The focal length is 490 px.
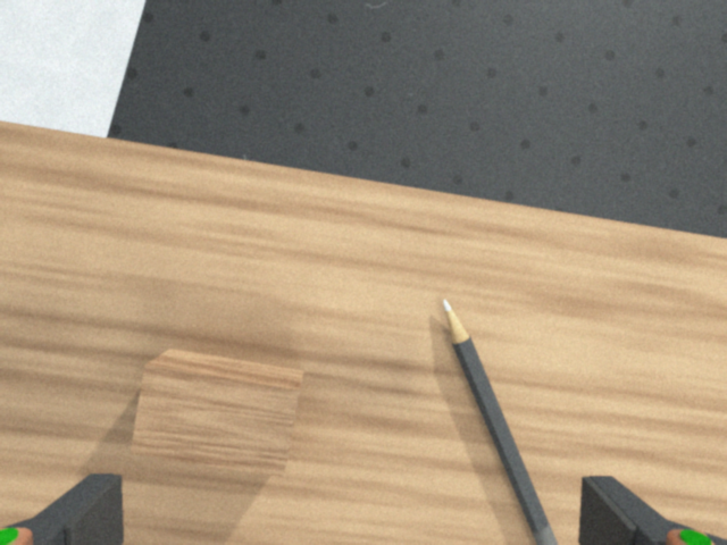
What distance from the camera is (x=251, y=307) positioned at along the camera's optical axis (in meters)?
0.18

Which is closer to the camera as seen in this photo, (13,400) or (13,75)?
(13,400)

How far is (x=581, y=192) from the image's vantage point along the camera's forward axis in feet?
0.60

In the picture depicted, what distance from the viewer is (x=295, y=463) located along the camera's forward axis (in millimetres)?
182

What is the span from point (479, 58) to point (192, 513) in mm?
198

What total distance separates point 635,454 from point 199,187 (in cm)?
19.4

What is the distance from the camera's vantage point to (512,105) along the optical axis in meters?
0.18

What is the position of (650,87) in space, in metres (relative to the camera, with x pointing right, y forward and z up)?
(0.107, 0.182, 0.069)

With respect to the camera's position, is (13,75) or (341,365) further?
(13,75)

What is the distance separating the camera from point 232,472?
18.0 centimetres

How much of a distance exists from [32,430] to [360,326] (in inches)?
4.88

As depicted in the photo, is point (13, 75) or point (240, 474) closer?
point (240, 474)

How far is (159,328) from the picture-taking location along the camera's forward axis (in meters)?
0.18

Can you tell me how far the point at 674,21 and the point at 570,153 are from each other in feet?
0.20

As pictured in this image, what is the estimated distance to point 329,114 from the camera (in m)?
0.17

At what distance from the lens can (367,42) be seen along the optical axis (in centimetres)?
17.5

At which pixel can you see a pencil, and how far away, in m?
(499, 430), 0.178 m

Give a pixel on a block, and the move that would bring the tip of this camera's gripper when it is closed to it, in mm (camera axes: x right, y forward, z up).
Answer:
(217, 412), offset (-44, 44, 9)

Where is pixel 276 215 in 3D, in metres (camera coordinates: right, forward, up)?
(-0.031, 0.176, 0.021)
